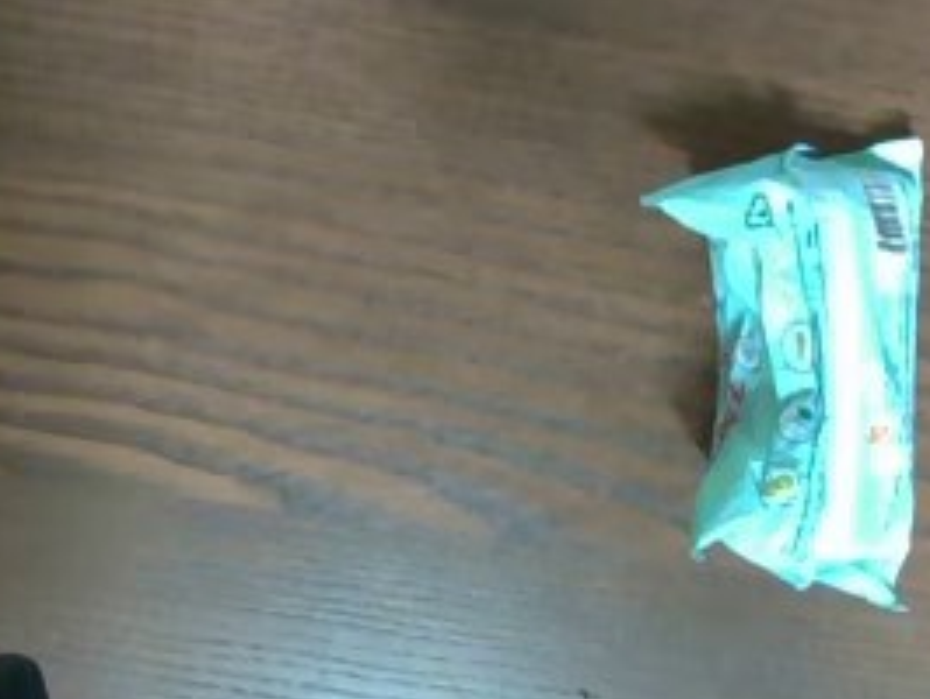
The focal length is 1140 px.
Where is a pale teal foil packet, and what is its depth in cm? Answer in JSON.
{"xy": [805, 214], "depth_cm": 28.3}
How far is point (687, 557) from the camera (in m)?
0.318
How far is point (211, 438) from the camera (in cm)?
31.3
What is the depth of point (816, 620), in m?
0.319
